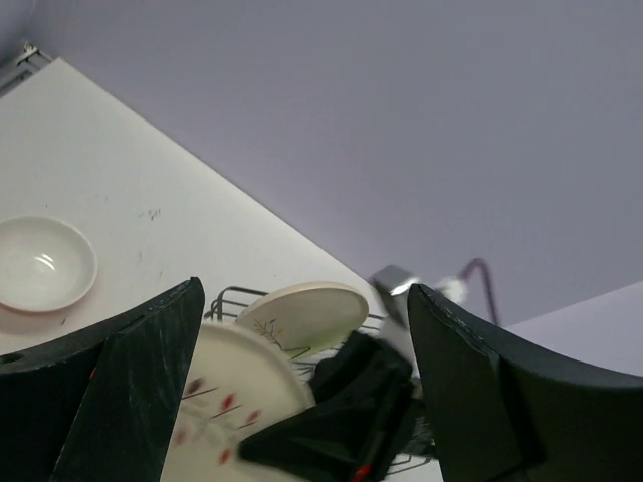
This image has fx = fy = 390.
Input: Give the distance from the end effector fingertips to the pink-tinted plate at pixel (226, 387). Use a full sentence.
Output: Distance from the claw tips to the pink-tinted plate at pixel (226, 387) is estimated at 134 mm.
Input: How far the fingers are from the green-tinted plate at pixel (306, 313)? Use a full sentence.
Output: Distance from the claw tips to the green-tinted plate at pixel (306, 313) is estimated at 423 mm.
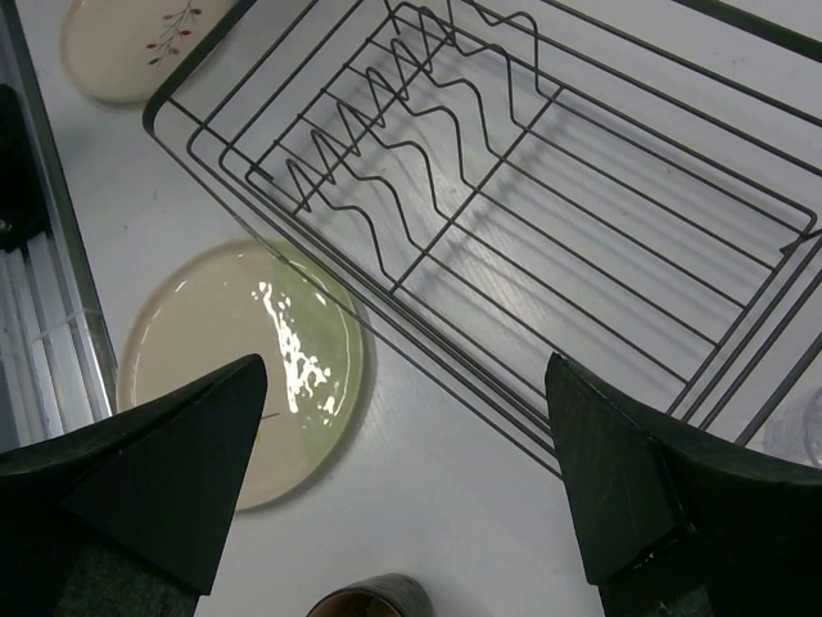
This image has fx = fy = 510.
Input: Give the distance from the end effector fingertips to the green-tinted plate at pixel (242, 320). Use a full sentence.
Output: Distance from the claw tips to the green-tinted plate at pixel (242, 320) is estimated at 292 mm.
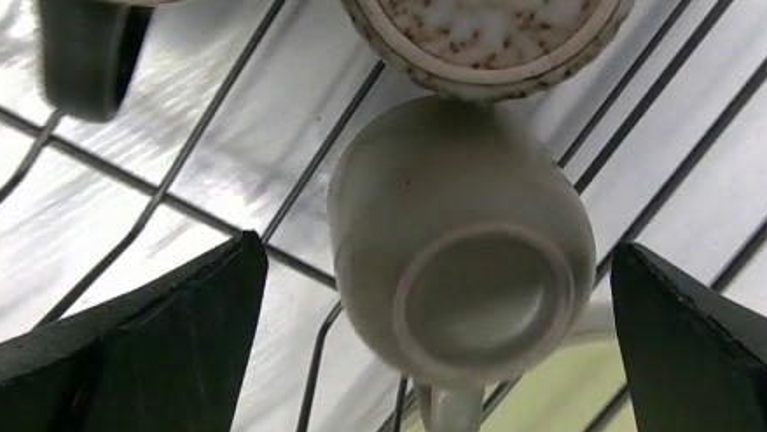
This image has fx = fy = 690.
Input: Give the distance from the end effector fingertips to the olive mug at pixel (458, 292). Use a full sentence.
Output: Distance from the claw tips to the olive mug at pixel (458, 292) is estimated at 10 mm.
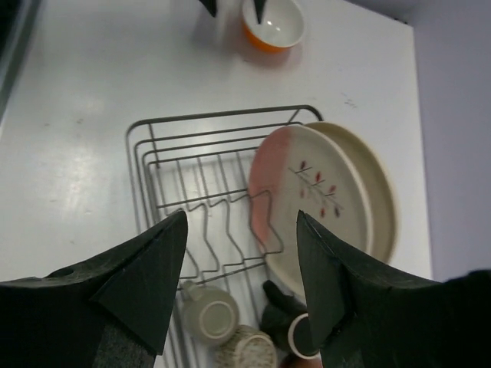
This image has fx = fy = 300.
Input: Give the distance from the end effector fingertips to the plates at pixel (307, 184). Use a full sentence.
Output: Distance from the claw tips to the plates at pixel (307, 184) is estimated at 212 mm.
